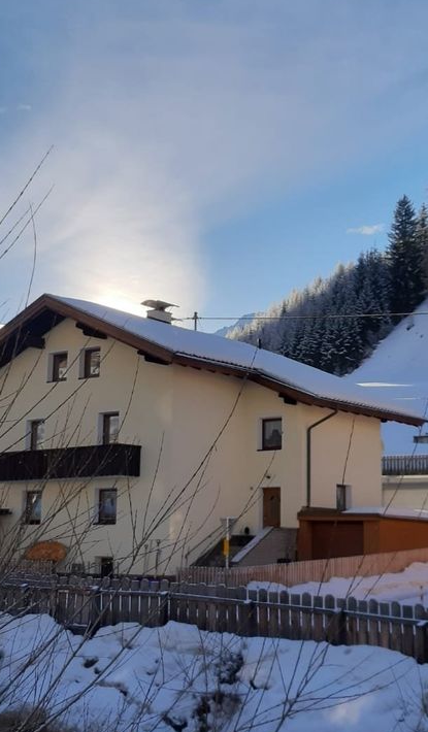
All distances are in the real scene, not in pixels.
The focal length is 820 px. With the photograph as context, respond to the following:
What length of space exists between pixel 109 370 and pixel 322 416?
279 inches

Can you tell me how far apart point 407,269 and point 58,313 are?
2721cm

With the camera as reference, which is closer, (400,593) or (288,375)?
(400,593)

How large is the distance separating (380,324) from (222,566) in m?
27.6

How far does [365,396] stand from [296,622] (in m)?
17.0

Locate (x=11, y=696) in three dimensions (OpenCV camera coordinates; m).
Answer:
(-0.95, 1.56, 3.92)

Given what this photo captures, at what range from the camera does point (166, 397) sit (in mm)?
24466

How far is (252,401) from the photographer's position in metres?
27.3

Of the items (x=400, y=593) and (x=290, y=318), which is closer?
(x=290, y=318)

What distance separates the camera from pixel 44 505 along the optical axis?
2523 cm

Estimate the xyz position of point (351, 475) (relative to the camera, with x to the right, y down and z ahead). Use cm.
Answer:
(485, 388, 2904)

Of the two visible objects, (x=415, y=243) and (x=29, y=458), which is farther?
(x=415, y=243)

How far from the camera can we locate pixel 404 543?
2708 cm

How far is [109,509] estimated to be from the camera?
23627mm

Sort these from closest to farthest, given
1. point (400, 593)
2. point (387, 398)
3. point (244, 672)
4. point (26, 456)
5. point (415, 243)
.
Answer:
point (244, 672) < point (400, 593) < point (26, 456) < point (387, 398) < point (415, 243)

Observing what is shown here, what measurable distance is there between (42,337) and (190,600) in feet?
48.2

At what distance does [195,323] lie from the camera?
664 centimetres

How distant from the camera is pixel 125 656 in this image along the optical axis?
42.3 ft

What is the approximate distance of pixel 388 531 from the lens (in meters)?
26.0

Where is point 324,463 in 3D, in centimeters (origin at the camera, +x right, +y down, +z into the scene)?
(363, 320, 2702)

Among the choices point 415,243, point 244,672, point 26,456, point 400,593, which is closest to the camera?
point 244,672

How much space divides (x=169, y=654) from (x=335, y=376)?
20862 millimetres

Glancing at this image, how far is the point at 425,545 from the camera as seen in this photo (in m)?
28.4
